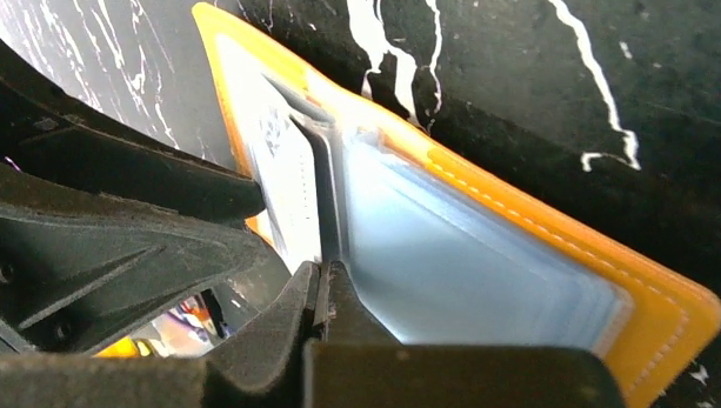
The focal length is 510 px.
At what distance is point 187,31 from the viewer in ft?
0.64

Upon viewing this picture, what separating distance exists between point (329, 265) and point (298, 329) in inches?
1.88

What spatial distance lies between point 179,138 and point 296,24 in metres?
0.14

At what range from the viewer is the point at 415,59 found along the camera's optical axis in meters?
0.11

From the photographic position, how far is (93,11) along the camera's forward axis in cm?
26.8

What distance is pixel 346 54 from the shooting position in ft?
0.43

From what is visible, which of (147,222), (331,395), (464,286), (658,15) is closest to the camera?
(331,395)

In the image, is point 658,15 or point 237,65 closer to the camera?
point 658,15

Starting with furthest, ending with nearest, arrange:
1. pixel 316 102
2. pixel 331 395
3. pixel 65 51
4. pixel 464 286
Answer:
pixel 65 51 > pixel 316 102 > pixel 464 286 > pixel 331 395

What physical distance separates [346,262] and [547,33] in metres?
0.08

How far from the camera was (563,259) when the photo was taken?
96 millimetres

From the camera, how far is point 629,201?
3.61 inches

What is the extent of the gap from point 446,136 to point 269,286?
17.3 centimetres

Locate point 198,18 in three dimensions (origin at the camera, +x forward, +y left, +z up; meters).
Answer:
(0.165, 0.053, 0.060)

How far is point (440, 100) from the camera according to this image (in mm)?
114

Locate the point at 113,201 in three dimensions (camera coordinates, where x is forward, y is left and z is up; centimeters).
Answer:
(15.2, 7.5, 0.1)

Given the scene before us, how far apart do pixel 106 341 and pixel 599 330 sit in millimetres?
151

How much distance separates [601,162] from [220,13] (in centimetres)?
11.7

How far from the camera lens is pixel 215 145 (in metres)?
0.23

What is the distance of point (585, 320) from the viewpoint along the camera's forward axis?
3.81 inches

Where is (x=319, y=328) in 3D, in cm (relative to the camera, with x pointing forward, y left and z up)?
(9.8, 0.8, -2.4)

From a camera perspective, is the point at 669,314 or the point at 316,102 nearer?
the point at 669,314

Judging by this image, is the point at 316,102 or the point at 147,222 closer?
the point at 316,102
